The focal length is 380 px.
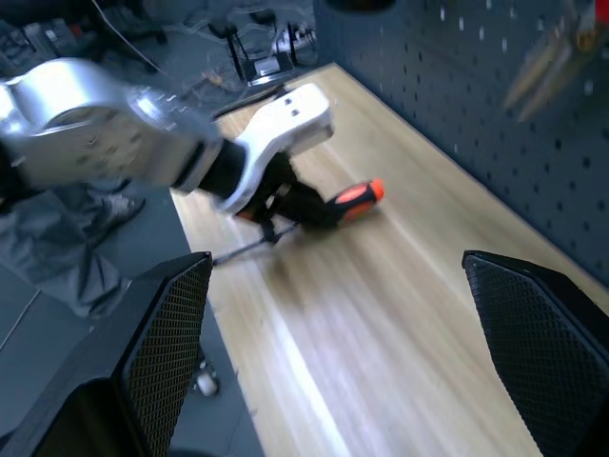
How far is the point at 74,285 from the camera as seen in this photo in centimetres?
98.6

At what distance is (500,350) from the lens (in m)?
0.086

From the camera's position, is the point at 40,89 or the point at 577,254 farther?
the point at 577,254

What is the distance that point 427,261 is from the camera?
0.338 meters

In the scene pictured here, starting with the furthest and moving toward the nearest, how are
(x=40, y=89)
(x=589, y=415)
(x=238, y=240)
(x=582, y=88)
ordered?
(x=238, y=240) → (x=582, y=88) → (x=40, y=89) → (x=589, y=415)

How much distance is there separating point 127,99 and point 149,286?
187mm

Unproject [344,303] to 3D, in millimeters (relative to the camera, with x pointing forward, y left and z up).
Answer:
(327, -40, -65)

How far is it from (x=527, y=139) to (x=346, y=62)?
31.6 cm

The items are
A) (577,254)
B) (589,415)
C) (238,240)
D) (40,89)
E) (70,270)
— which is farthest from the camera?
(70,270)

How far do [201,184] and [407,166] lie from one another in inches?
9.30

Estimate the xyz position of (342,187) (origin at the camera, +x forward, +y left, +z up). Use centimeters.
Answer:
(41.2, -4.7, 4.5)

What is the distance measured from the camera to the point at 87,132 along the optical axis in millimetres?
212

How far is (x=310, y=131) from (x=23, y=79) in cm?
17.5

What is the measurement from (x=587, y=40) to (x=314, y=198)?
0.211 metres

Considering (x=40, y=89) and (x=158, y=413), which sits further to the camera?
(x=40, y=89)

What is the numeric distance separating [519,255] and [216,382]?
910mm

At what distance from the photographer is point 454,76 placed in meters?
0.349

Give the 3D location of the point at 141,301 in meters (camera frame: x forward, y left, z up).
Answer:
(0.072, 0.030, -0.014)

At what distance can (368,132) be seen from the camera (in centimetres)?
45.9

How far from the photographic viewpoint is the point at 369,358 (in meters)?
0.294

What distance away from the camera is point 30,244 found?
89.4 centimetres

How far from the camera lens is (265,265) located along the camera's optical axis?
367mm
